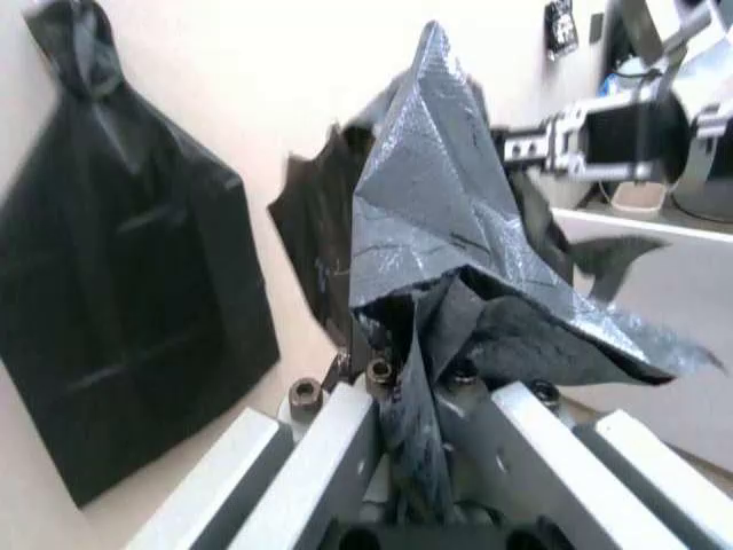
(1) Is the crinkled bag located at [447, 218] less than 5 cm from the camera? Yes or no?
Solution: No
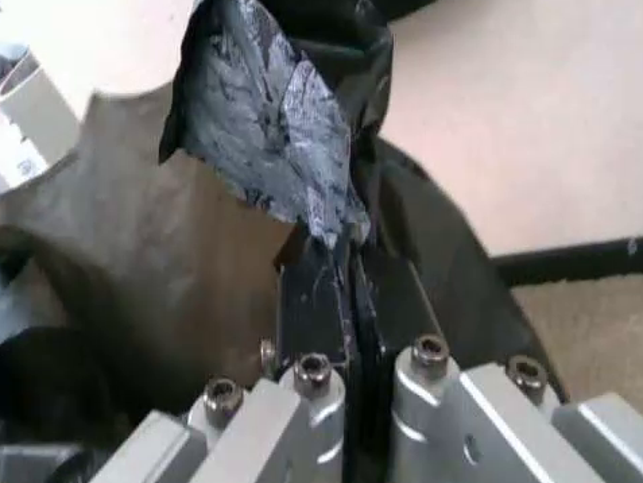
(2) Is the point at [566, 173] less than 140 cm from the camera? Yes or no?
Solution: Yes
